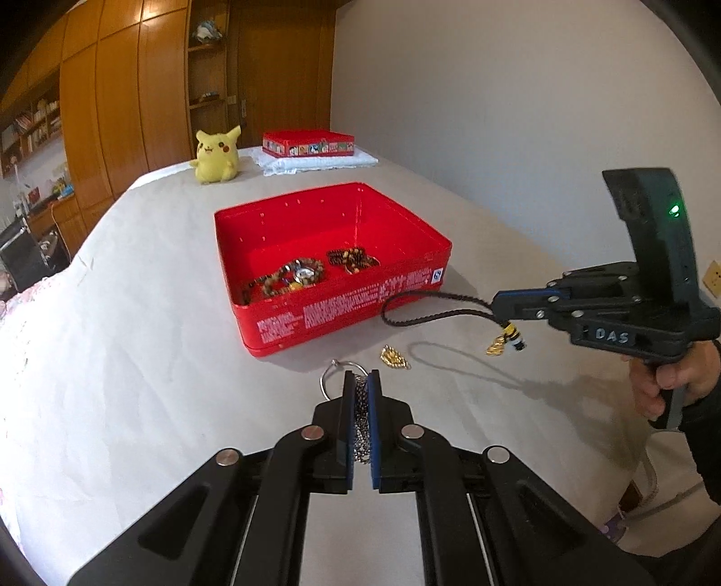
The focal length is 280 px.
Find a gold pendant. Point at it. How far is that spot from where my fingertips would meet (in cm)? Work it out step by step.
Where the fingertips would meet: at (359, 378), depth ≈ 13.1 cm
Gold pendant: at (391, 357), depth ≈ 26.0 cm
Forward = object depth − fingertip depth = 26.0 − 13.1 = 12.9 cm
Right of the fingertips ≈ 3.0 cm
Down from the fingertips ≈ 1.4 cm
Total distance = √(forward² + right² + down²) = √(12.9² + 3.0² + 1.4²) = 13.3 cm
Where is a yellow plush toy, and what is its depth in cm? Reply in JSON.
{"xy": [216, 163], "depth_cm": 58.2}
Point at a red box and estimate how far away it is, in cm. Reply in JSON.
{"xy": [261, 235], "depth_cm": 40.4}
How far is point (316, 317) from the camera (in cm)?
25.9
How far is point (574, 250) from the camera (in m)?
0.809
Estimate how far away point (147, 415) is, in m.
0.188
